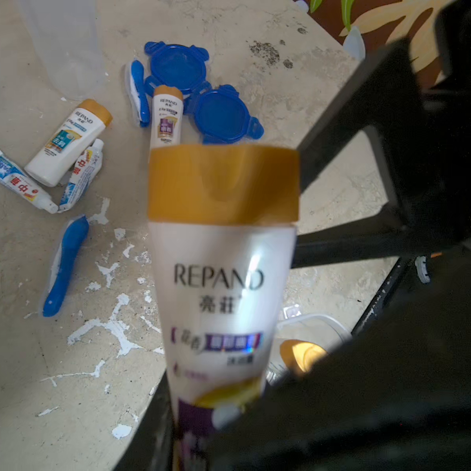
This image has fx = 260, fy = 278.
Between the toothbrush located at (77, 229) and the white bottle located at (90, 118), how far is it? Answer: 14 centimetres
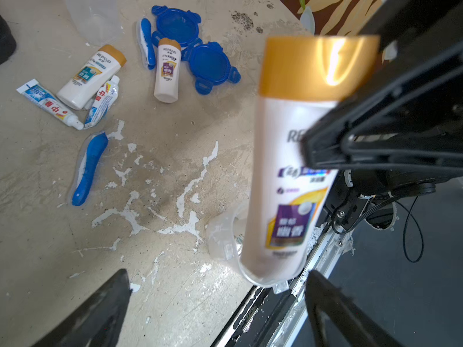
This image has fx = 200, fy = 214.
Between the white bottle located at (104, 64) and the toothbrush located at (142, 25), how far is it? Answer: 12 centimetres
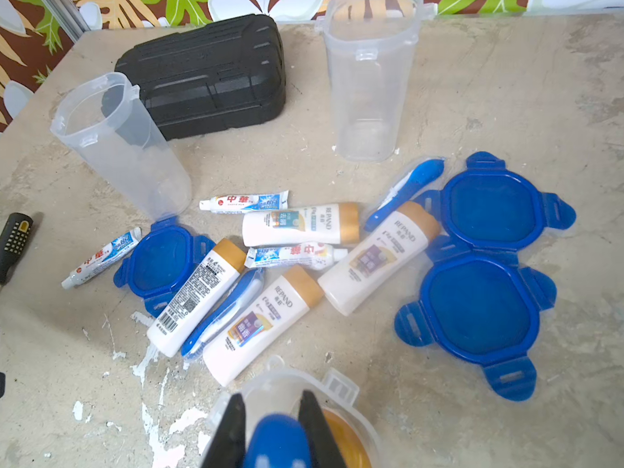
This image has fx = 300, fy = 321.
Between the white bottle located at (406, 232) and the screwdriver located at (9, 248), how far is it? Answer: 49 centimetres
